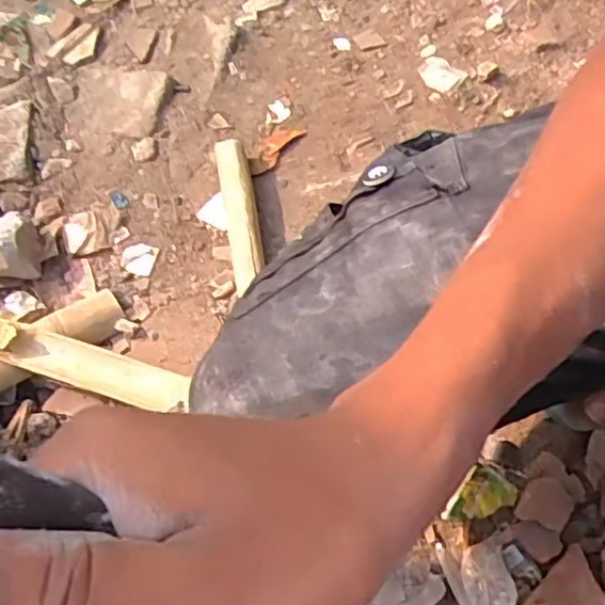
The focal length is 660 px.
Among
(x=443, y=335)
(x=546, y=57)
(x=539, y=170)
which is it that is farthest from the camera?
(x=546, y=57)

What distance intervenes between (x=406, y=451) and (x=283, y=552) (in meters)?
0.045

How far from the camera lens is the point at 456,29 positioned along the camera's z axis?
2.755 feet

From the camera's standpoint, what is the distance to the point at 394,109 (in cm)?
79.4

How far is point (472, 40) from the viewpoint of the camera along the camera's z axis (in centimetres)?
82.8

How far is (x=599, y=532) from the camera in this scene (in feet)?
1.906

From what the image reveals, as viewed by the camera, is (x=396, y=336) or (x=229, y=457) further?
(x=396, y=336)

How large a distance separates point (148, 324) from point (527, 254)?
0.535m

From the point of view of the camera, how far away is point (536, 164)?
264 mm

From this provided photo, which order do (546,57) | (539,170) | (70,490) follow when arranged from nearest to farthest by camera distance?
(70,490)
(539,170)
(546,57)

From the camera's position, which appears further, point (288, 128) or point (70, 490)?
point (288, 128)

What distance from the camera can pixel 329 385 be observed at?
0.342 m

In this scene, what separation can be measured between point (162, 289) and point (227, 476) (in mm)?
582

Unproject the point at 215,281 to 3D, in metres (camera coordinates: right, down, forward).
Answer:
(-0.096, -0.023, 0.719)

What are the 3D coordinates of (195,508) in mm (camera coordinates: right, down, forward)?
(-25, 49, 155)

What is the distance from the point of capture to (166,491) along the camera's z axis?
156mm

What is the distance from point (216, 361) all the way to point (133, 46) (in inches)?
26.19

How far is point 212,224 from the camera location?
29.35 inches

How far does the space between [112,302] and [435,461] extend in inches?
22.91

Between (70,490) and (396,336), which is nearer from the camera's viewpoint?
(70,490)

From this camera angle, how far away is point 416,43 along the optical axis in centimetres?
84.1

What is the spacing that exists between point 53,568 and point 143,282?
605mm

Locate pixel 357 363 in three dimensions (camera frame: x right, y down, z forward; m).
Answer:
(0.029, 0.032, 0.343)
